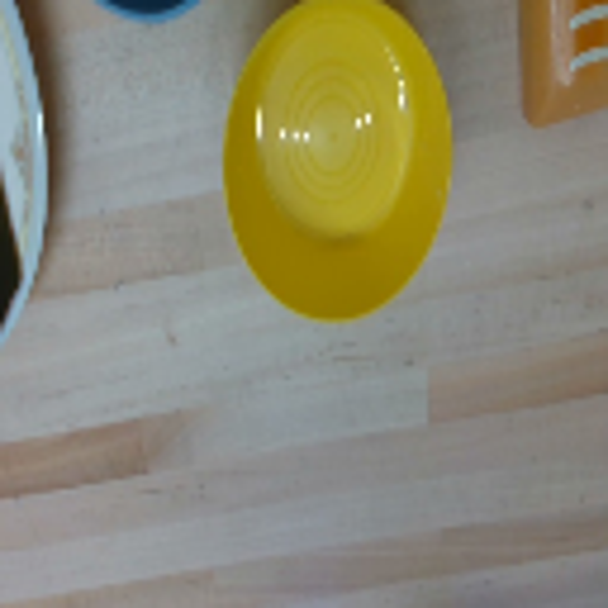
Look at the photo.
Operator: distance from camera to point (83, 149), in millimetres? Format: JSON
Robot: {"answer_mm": 351}
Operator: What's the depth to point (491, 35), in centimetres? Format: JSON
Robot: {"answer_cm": 33.8}
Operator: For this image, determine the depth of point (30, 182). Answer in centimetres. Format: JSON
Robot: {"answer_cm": 35.0}
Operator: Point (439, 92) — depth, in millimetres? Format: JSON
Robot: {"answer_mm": 329}
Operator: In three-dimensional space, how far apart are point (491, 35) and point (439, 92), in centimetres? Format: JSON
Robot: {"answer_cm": 4.2}
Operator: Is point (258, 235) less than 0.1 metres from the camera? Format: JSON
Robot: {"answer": false}
